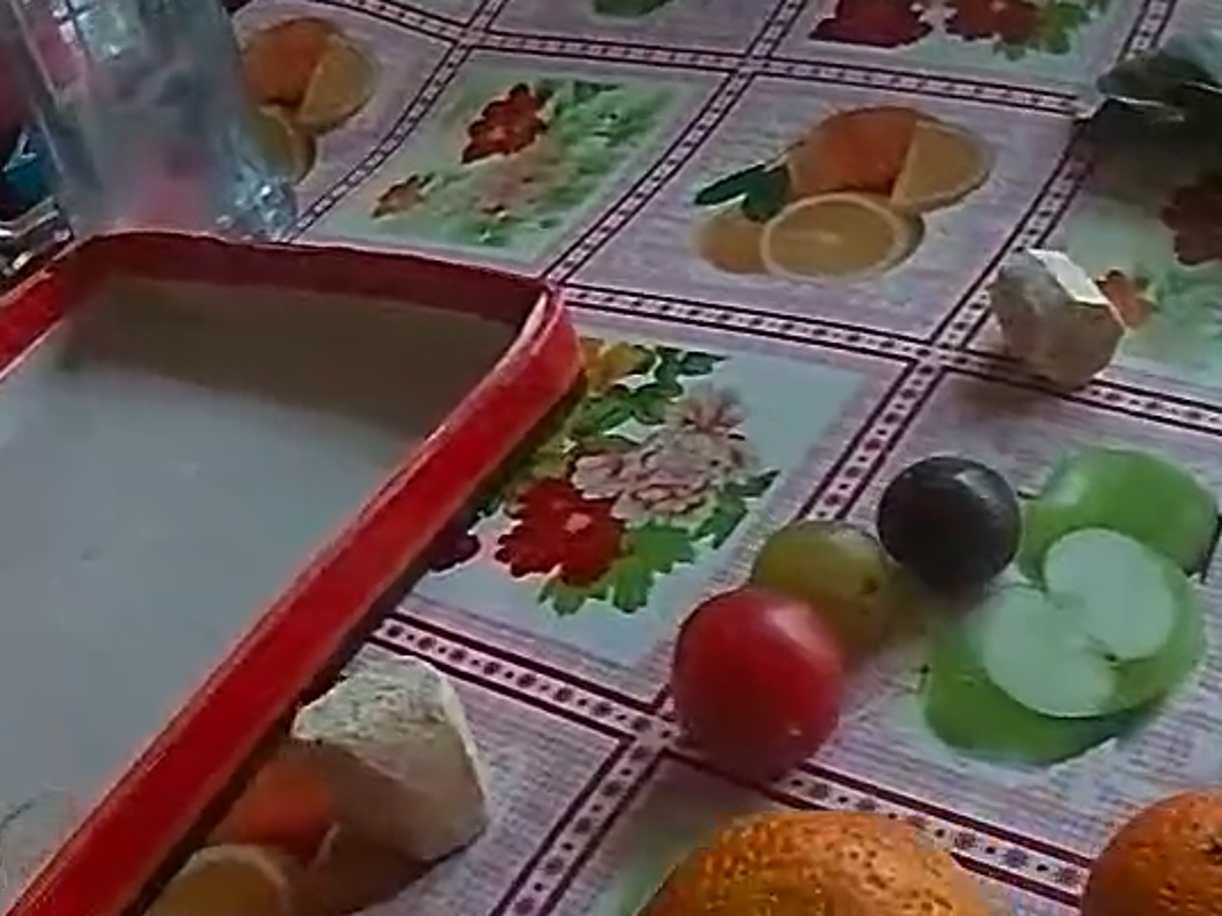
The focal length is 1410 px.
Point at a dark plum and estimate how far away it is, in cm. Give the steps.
Location: (949, 519)
Opposite edges: (897, 472), (999, 574)
Span in the image = √((999 − 897)² + (574 − 472)²) = 144 px
Physical span ≈ 2.8 cm
Depth = focal length × physical span ÷ span in the image = 1410 × 2.8 ÷ 144 = 27.4 cm
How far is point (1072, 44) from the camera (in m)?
0.411
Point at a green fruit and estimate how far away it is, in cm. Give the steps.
Location: (825, 569)
Opposite edges: (774, 534), (894, 629)
Span in the image = √((894 − 774)² + (629 − 534)²) = 153 px
Physical span ≈ 2.9 cm
Depth = focal length × physical span ÷ span in the image = 1410 × 2.9 ÷ 153 = 26.7 cm
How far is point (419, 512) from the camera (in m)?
0.292
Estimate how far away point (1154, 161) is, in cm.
37.4
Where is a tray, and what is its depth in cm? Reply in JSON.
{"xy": [224, 748], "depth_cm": 25.3}
